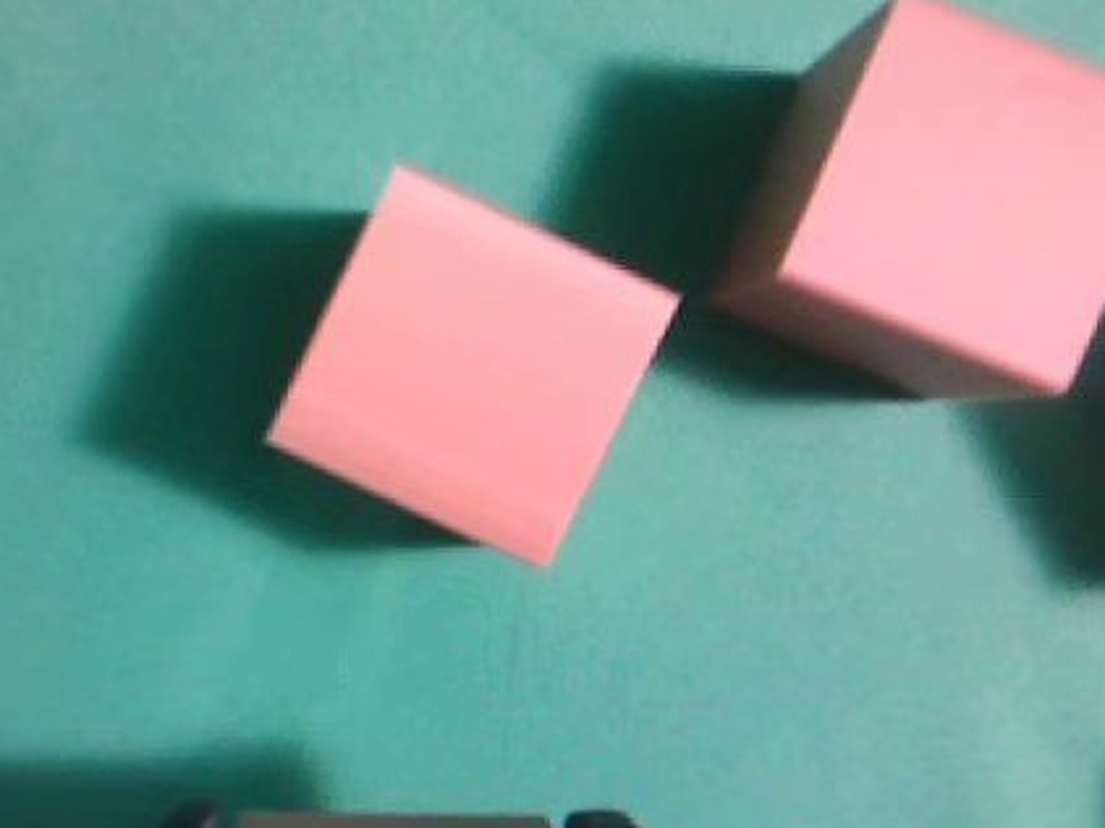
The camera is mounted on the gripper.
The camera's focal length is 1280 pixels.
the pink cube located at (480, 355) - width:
30 mm
